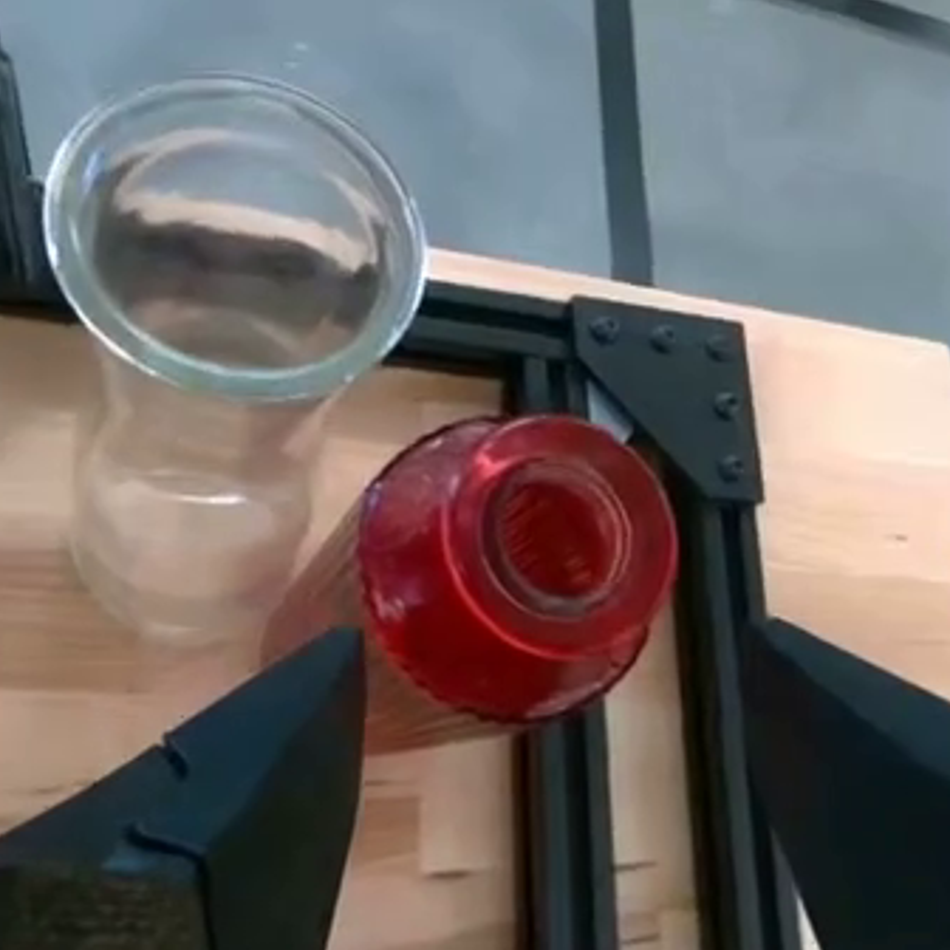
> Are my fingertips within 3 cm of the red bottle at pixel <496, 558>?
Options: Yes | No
Yes
